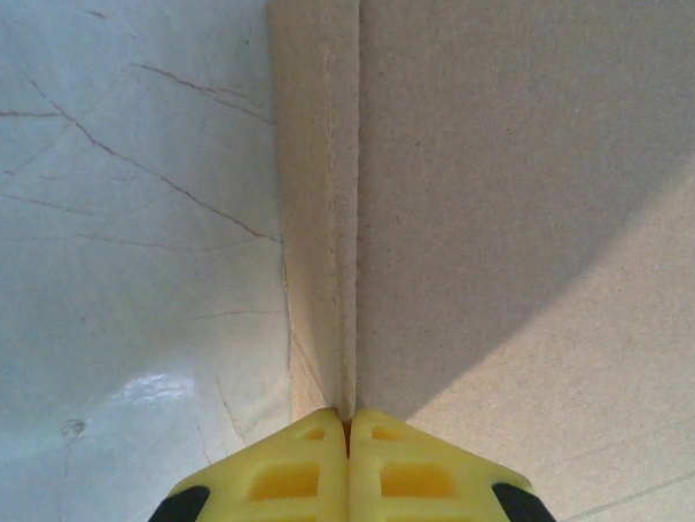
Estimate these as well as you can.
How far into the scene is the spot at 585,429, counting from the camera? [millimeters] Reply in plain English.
The estimated depth of the spot at 585,429 from the camera is 157 millimeters.

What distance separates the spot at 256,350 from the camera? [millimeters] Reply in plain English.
The z-distance from the camera to the spot at 256,350 is 114 millimeters.

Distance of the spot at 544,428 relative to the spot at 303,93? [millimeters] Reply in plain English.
distance from the spot at 303,93 to the spot at 544,428 is roughly 130 millimeters

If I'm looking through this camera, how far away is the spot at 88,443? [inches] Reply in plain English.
Along the camera's viewing axis, the spot at 88,443 is 3.6 inches out.

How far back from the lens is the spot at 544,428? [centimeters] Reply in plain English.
The spot at 544,428 appears at a camera distance of 14.8 centimeters.

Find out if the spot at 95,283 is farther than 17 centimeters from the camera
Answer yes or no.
no

